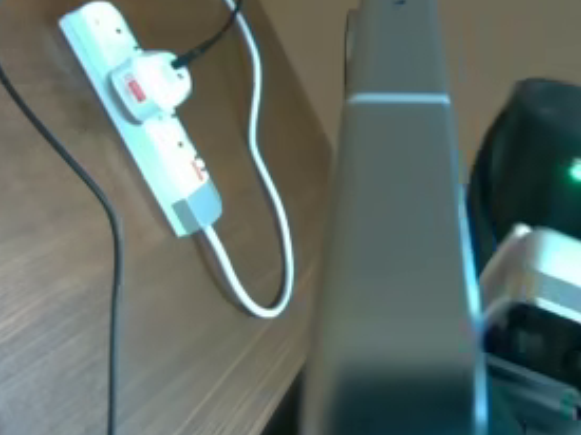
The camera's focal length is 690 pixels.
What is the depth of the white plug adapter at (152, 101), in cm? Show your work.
True size ≈ 20.2 cm
Edges: (97, 0), (215, 217)
Size in pixels = √((215 - 97)² + (217 - 0)²) = 247 px
Distance from the camera = focal length × true size / size in pixels = 690 × 20.2 / 247 = 56.4 cm
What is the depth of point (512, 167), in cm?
26.6
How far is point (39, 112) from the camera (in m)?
0.48
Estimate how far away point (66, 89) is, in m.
0.51
